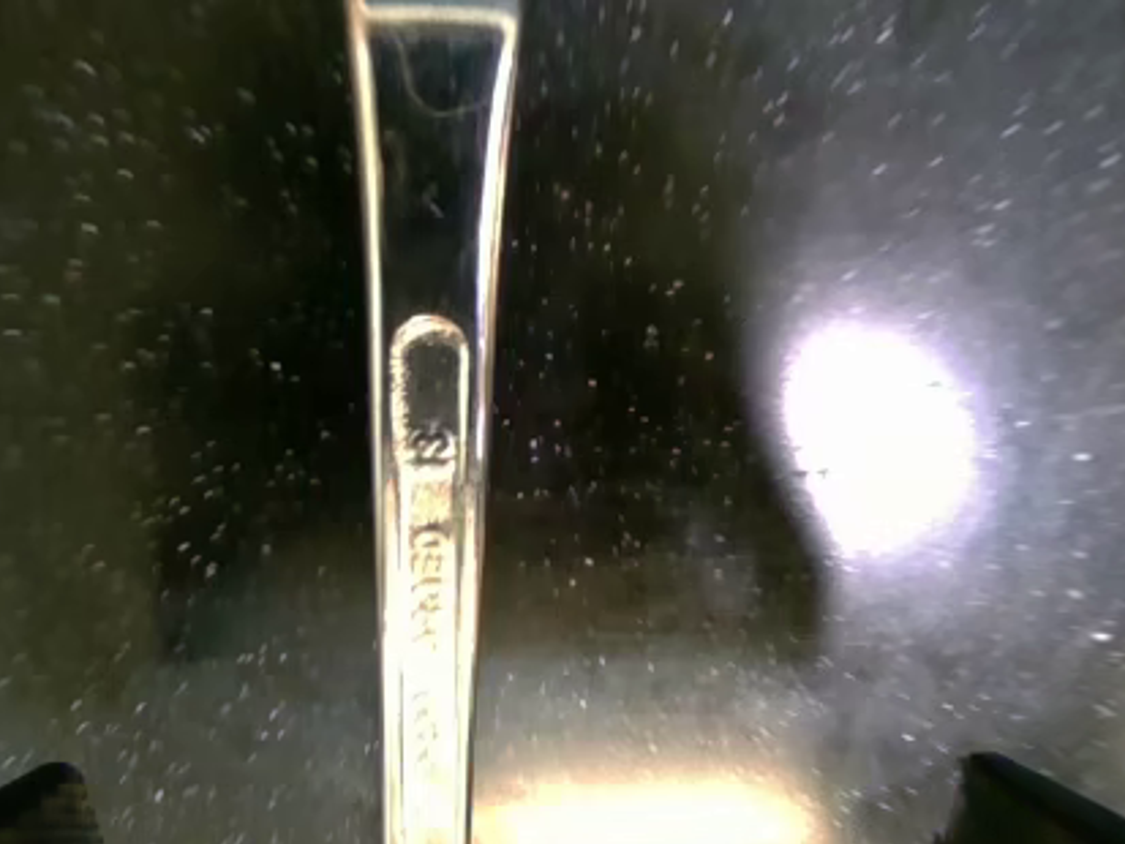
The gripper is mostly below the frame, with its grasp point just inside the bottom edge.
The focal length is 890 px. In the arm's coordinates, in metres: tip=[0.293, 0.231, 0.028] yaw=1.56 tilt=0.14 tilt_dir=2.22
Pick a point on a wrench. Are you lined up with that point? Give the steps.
Wrench: at (423, 548)
Spot straight below the gripper: (493, 694)
Error right in the picture ≈ -0.008 m
Error up in the picture ≈ 0.024 m
Picture right, in the arm's axes = (cos(yaw), sin(yaw)) = (cos(1.56), sin(1.56)) = (0.011, 1.000)
Picture up, in the arm's axes = (-sin(yaw), cos(yaw)) = (-1.000, 0.011)
Move = error right × picture right + error up × picture up = -0.008 × (0.011, 1.000) + 0.024 × (-1.000, 0.011) = (-0.024, -0.008) m
New position = tip + move = (0.293, 0.231) + (-0.024, -0.008) = (0.269, 0.223) m
Length of the move = √((-0.024)² + (-0.008)²) = 0.025 m
Lined up (within 0.02 m)? 0.025 ≥ 0.02, so no
